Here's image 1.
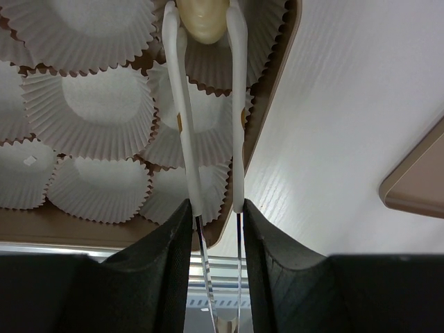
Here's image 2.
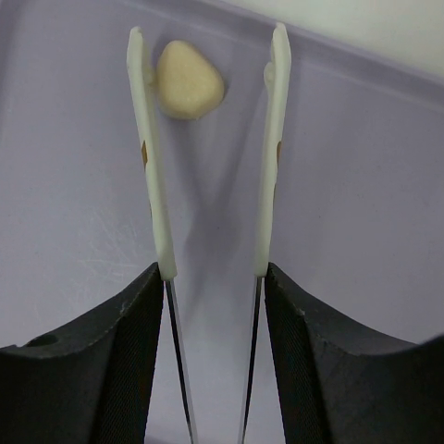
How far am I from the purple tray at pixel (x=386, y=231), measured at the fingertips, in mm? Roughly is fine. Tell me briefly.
Close to 85 millimeters.
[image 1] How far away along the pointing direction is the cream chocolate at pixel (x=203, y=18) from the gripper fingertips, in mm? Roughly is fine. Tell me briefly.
Around 44 millimeters to go.
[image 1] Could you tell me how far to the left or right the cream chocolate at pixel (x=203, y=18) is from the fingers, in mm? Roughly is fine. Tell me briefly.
Estimate: 5 millimeters left.
